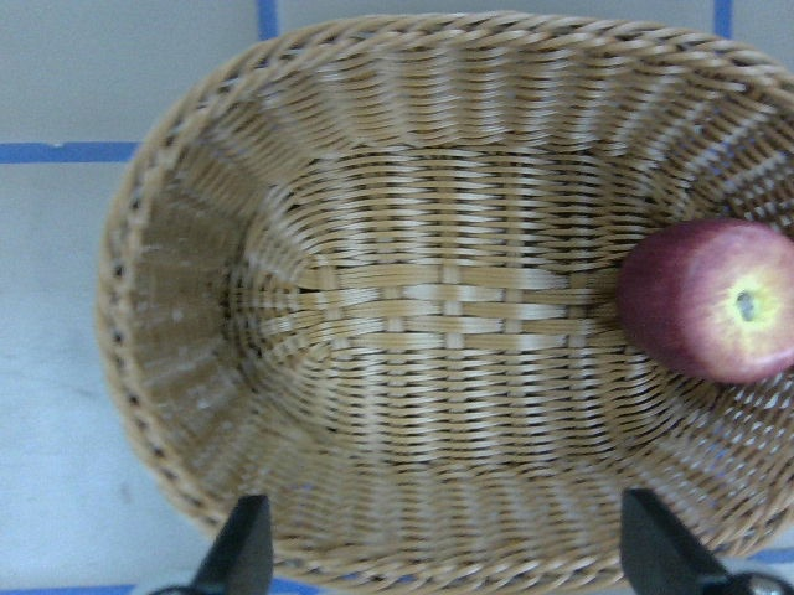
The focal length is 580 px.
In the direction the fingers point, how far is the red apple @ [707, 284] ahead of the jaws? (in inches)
3.4

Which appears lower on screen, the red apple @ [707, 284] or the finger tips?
the finger tips

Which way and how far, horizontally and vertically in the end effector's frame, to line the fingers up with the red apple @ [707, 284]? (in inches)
right by 4.6; up by 2.1

